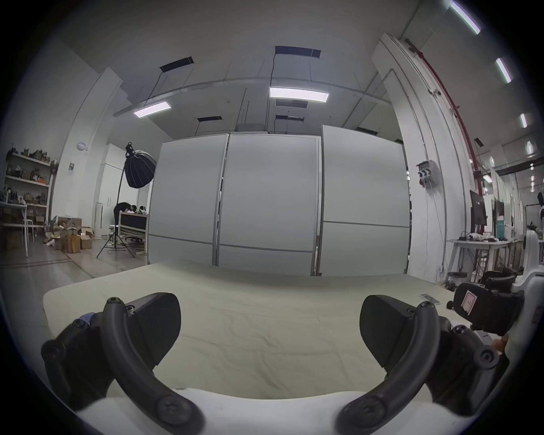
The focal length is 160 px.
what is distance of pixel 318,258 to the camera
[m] Approximately 1.528 meters.
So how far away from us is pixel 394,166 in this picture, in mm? Estimated at 1555 millimeters.
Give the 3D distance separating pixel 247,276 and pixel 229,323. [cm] Close to 56.1 centimeters.
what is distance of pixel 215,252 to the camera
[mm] 1570 millimeters.
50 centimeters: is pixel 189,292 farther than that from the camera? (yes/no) yes
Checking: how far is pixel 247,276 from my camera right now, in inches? Pixel 247,276 sits about 40.7 inches away.
